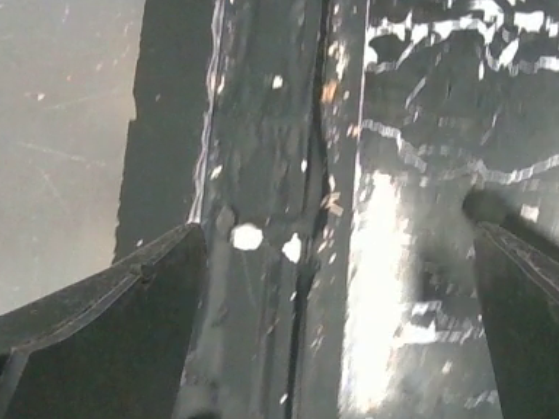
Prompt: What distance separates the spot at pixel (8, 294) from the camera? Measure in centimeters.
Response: 38.7

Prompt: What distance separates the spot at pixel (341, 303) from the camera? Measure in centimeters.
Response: 30.7

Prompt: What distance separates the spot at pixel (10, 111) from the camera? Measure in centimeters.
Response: 40.1

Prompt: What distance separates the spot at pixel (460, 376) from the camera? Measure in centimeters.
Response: 28.0

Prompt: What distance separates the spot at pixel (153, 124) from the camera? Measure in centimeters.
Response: 35.7

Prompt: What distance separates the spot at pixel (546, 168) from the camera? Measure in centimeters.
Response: 27.0

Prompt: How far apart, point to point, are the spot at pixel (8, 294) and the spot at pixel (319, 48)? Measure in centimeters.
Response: 25.2

